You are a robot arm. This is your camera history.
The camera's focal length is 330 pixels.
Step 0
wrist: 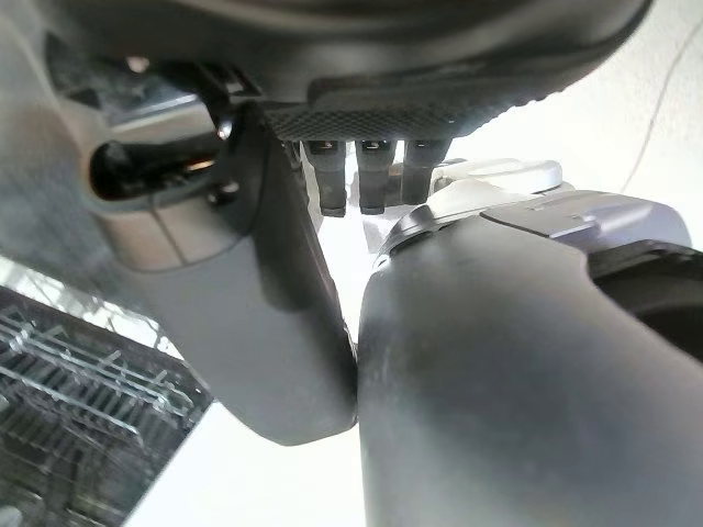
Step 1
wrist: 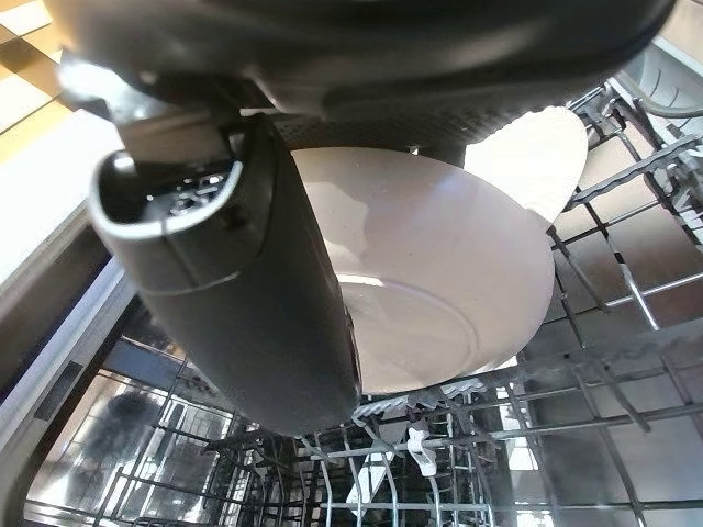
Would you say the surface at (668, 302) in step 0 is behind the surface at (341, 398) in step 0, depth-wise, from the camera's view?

No.

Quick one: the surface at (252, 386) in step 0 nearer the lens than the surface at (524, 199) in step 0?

Yes.

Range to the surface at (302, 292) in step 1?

Depth: 6.8 centimeters.

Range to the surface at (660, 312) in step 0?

Roughly 6.1 centimeters.

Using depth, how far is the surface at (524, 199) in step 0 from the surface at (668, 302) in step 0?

About 7.1 centimeters, straight-line.

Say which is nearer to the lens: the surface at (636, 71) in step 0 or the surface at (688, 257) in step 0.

The closer one is the surface at (688, 257) in step 0.

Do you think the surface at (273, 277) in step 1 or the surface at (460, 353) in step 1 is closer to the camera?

the surface at (273, 277) in step 1

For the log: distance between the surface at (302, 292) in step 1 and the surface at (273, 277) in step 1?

Somewhere around 0.9 centimeters.

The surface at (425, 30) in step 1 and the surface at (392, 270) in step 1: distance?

approx 7.4 centimeters

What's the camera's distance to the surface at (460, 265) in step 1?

I'd estimate 11.5 centimeters.

